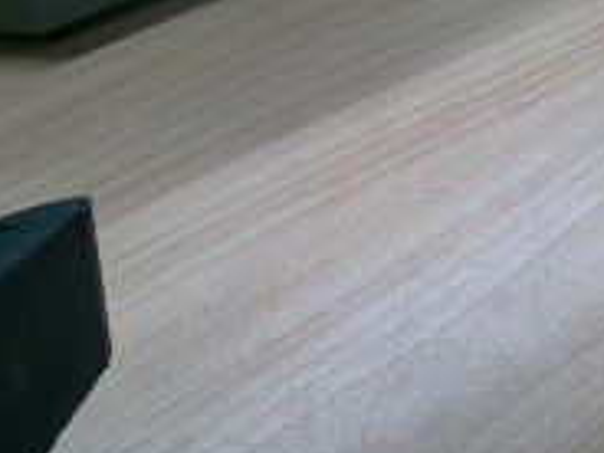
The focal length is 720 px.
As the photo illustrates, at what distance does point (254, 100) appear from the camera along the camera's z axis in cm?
13.9

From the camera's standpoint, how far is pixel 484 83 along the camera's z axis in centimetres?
13.6

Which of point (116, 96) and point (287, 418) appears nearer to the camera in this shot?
point (287, 418)

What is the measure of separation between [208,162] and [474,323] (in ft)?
0.181

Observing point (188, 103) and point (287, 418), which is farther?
point (188, 103)

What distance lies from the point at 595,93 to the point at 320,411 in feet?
0.267

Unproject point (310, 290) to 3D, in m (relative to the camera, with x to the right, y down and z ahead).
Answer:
(0.002, 0.010, 0.110)

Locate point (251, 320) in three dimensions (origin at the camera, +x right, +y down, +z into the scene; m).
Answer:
(-0.007, 0.014, 0.108)

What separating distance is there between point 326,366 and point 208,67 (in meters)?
0.072

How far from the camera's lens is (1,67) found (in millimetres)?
152

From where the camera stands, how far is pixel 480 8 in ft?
0.498

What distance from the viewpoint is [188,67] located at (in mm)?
147

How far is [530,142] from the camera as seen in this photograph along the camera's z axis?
0.410 ft

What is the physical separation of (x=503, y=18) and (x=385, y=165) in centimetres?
5.1

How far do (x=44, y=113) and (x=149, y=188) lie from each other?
3.2cm

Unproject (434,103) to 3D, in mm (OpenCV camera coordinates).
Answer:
(26, -24, 134)

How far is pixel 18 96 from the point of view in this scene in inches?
5.73

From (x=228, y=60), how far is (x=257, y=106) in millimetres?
16

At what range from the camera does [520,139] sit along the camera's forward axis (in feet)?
0.413

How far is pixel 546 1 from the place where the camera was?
0.498 feet
